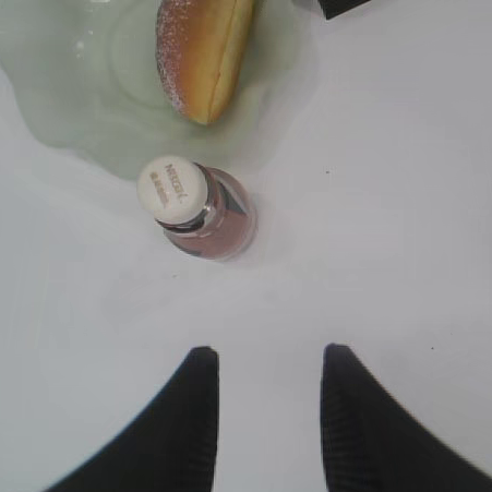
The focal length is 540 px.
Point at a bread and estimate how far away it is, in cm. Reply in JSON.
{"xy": [201, 33], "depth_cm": 35.9}
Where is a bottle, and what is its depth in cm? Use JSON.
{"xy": [204, 212], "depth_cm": 26.7}
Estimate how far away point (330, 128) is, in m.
0.41
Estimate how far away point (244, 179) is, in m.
0.41
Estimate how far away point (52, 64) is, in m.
0.40
